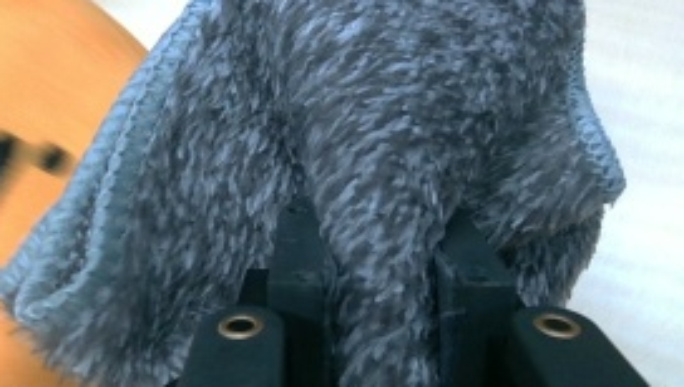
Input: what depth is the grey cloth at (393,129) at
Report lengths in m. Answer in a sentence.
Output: From where the picture was taken, the grey cloth at (393,129) is about 0.082 m away.
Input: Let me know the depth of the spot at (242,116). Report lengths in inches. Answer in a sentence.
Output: The spot at (242,116) sits 3.6 in from the camera.
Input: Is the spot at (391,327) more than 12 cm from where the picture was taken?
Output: No.
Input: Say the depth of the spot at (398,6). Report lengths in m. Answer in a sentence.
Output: In camera coordinates, the spot at (398,6) has a depth of 0.092 m.
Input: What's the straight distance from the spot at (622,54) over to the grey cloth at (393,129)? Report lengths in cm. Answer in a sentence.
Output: The spot at (622,54) and the grey cloth at (393,129) sit about 17.8 cm from each other.
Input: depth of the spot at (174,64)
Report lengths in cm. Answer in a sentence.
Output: Relative to the camera, the spot at (174,64) sits at a depth of 9.0 cm.
